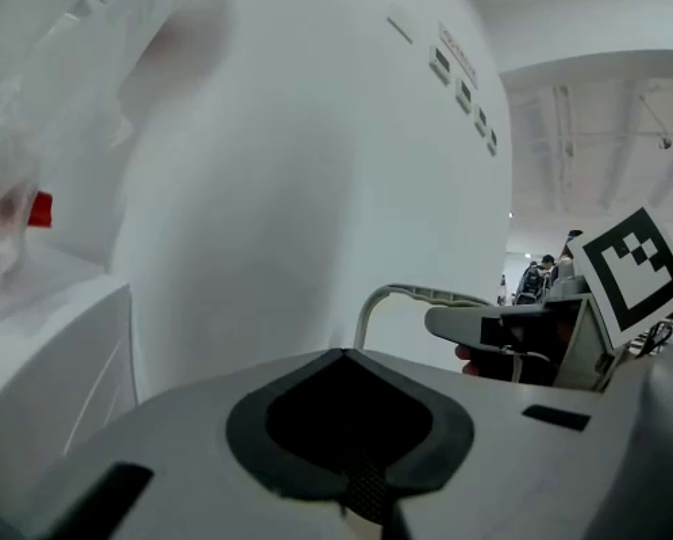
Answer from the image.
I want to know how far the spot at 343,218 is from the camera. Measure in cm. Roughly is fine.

27 centimetres.

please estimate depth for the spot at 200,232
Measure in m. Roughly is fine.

0.18 metres.

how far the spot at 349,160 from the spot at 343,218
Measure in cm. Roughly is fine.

8 centimetres.

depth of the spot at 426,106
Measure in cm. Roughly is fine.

34 centimetres.

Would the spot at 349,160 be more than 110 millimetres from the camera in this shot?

Yes.

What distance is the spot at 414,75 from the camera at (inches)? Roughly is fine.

12 inches.

